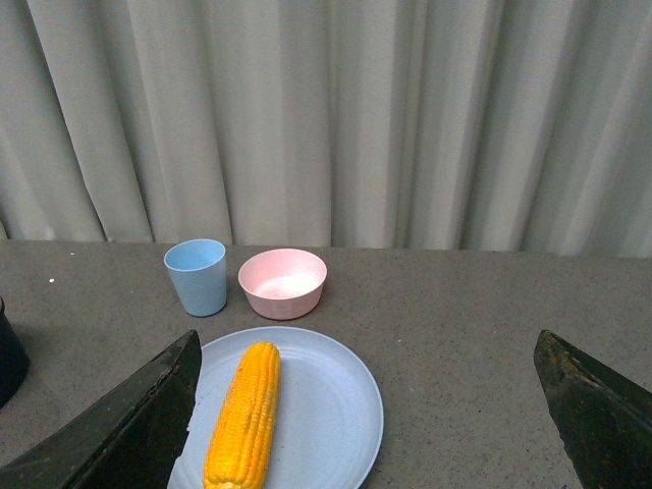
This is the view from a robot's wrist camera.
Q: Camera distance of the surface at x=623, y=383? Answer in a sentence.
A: The z-distance from the camera to the surface at x=623, y=383 is 7.8 cm.
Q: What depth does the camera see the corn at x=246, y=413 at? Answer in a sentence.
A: The estimated depth of the corn at x=246, y=413 from the camera is 35.3 cm.
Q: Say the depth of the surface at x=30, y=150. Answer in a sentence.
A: The surface at x=30, y=150 sits 62.8 cm from the camera.
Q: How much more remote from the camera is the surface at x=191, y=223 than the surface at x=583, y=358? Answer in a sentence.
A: The additional distance from the camera to the surface at x=191, y=223, beyond the surface at x=583, y=358, is 60.3 cm.
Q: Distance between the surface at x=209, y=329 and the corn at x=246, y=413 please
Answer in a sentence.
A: Measured point to point, the surface at x=209, y=329 and the corn at x=246, y=413 are 19.1 cm apart.
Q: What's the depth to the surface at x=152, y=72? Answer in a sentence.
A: Seen from the camera, the surface at x=152, y=72 lies at a depth of 54.7 cm.
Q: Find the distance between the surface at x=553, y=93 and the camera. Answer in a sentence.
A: The photo places the surface at x=553, y=93 at a depth of 56.5 cm.
